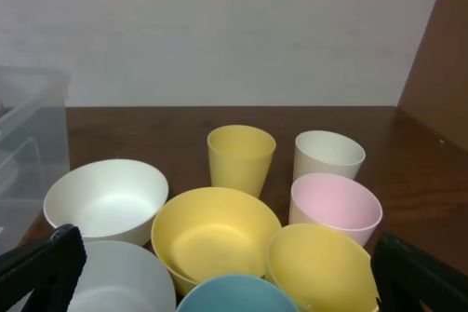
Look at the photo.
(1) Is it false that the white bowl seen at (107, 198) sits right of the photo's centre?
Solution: Yes
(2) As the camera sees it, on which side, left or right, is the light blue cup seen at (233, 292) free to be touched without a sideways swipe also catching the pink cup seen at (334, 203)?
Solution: Left
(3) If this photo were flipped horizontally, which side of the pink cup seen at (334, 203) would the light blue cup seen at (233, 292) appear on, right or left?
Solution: Right
